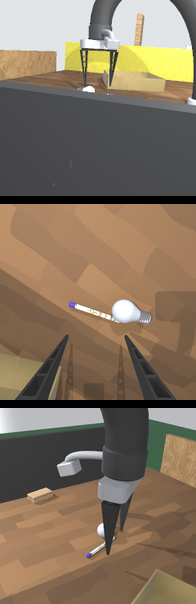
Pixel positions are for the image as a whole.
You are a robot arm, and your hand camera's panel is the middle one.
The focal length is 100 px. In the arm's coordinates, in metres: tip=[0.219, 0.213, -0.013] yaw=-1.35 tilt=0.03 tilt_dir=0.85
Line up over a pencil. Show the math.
Pencil: at (92, 312)
Where the gripper would land: (96, 326)
Offset right in the image ≈ -0.006 m
Offset up in the image ≈ 0.031 m
Image right, in the arm's axes = (cos(yaw), sin(yaw)) = (cos(-1.35), sin(-1.35)) = (0.219, -0.976)
Image up, in the arm's axes = (-sin(yaw), cos(yaw)) = (0.976, 0.219)
Move = offset right × image right + offset up × image up = -0.006 × (0.219, -0.976) + 0.031 × (0.976, 0.219) = (0.029, 0.013) m
Target = tip + move = (0.219, 0.213) + (0.029, 0.013) = (0.248, 0.226) m
Length of the move = √(0.029² + 0.013²) = 0.032 m
Lined up to begin with (within 0.02 m)? 0.032 ≥ 0.02, so no
